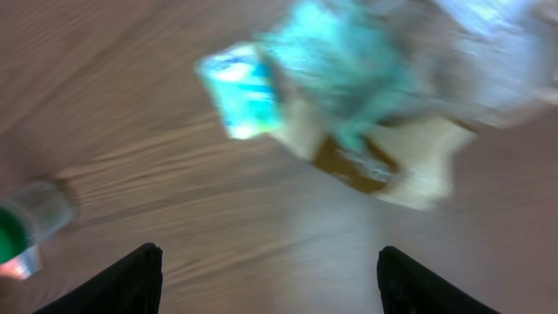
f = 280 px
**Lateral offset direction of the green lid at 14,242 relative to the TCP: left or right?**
Left

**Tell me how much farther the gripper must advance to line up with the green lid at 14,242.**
151 mm

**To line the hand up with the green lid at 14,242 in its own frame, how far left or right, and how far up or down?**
Left: 270 mm; down: 130 mm

